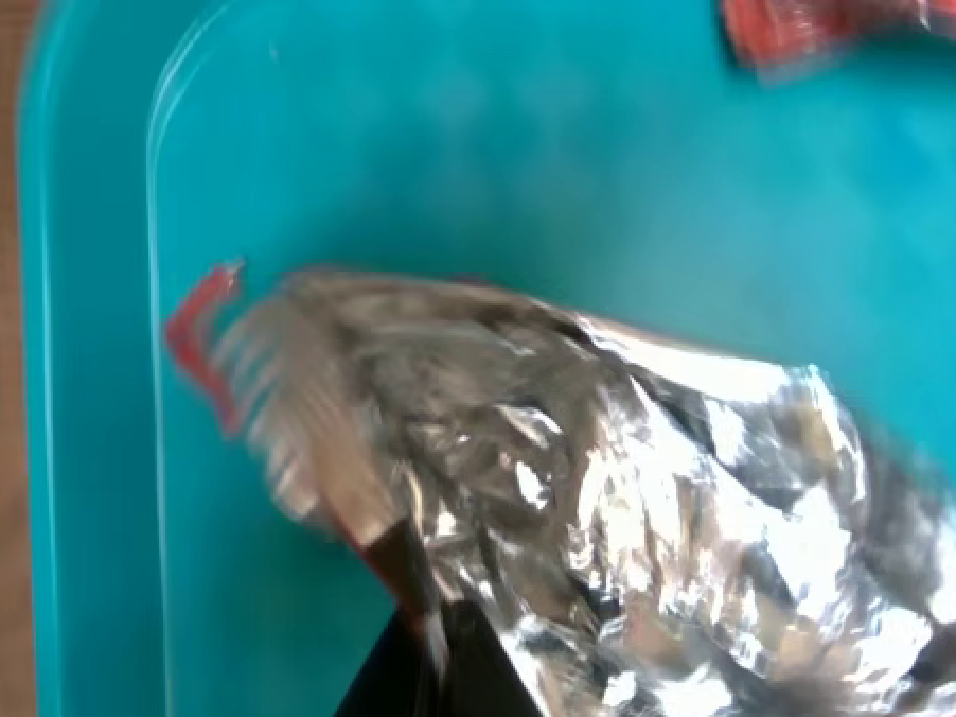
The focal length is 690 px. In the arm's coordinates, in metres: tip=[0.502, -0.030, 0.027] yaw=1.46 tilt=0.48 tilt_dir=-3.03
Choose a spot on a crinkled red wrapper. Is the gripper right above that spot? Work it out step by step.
Crinkled red wrapper: at (770, 32)
Spot straight below the gripper: (454, 575)
Offset right in the image ≈ 0.051 m
Offset up in the image ≈ 0.090 m
Image right, in the arm's axes = (cos(yaw), sin(yaw)) = (cos(1.46), sin(1.46)) = (0.111, 0.994)
Image up, in the arm's axes = (-sin(yaw), cos(yaw)) = (-0.994, 0.111)
Move = offset right * image right + offset up * image up = 0.051 * (0.111, 0.994) + 0.090 * (-0.994, 0.111) = (-0.084, 0.061) m
Goal = tip + move = (0.502, -0.030) + (-0.084, 0.061) = (0.418, 0.031) m
Distance to move = sqrt((-0.084)^2 + 0.061^2) = 0.104 m
Lined up (within 0.02 m)? 0.104 >= 0.02, so no
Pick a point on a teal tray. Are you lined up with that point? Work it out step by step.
Teal tray: at (846, 219)
Spot straight below the gripper: (454, 575)
Offset right in the image ≈ 0.065 m
Offset up in the image ≈ 0.062 m
Image right, in the arm's axes = (cos(yaw), sin(yaw)) = (cos(1.46), sin(1.46)) = (0.111, 0.994)
Image up, in the arm's axes = (-sin(yaw), cos(yaw)) = (-0.994, 0.111)
Move = offset right * image right + offset up * image up = 0.065 * (0.111, 0.994) + 0.062 * (-0.994, 0.111) = (-0.054, 0.071) m
Goal = tip + move = (0.502, -0.030) + (-0.054, 0.071) = (0.448, 0.041) m
Distance to move = sqrt((-0.054)^2 + 0.071^2) = 0.089 m
Lined up (within 0.02 m)? 0.089 >= 0.02, so no
